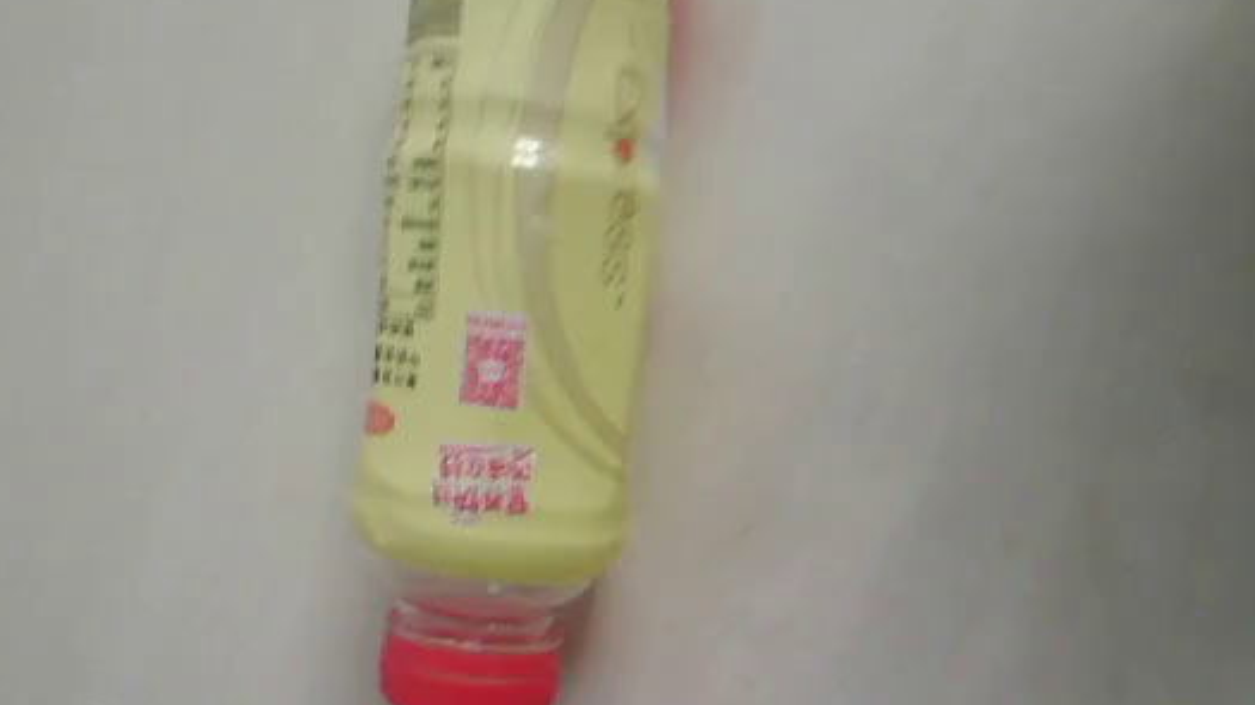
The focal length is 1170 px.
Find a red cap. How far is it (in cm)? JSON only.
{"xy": [452, 684], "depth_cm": 25.1}
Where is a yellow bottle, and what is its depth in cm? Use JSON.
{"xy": [522, 163], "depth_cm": 22.8}
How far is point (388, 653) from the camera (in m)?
0.259
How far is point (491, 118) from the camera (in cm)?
22.9
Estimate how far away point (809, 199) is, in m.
0.266
